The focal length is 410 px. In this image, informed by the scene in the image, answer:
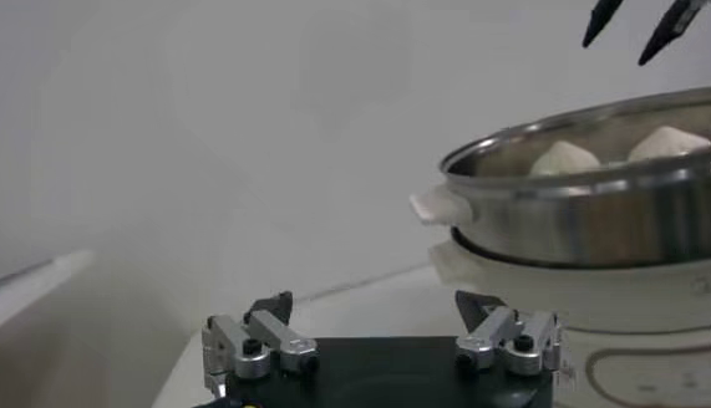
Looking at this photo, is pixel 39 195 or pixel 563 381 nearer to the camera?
pixel 563 381

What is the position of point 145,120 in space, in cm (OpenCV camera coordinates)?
(-33.5, -13.3, 64.6)

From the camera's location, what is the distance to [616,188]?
0.270m

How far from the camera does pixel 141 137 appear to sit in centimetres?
65.1

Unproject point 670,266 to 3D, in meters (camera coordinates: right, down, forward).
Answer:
(0.205, 0.041, 0.268)

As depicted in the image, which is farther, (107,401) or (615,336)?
(107,401)

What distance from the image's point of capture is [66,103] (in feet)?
2.068

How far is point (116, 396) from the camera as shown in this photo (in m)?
0.743

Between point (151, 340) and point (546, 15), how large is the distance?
2.860ft

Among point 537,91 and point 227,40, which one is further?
point 537,91

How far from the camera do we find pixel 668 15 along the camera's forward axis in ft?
1.275

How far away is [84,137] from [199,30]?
25.2 centimetres

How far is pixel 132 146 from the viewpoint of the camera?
65.3cm

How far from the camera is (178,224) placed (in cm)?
68.7

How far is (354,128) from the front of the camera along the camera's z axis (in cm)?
67.8

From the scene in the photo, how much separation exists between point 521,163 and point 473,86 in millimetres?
228

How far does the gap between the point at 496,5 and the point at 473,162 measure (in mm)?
334

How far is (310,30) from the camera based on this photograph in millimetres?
640

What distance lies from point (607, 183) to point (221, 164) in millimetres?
559

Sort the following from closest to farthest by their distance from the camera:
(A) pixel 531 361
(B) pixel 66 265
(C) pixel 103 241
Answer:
(A) pixel 531 361 < (B) pixel 66 265 < (C) pixel 103 241

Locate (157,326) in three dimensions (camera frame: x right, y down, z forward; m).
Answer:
(-0.354, 0.218, 0.723)

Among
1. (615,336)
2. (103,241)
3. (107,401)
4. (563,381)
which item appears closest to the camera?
(615,336)

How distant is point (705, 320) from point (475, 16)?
53.6 centimetres
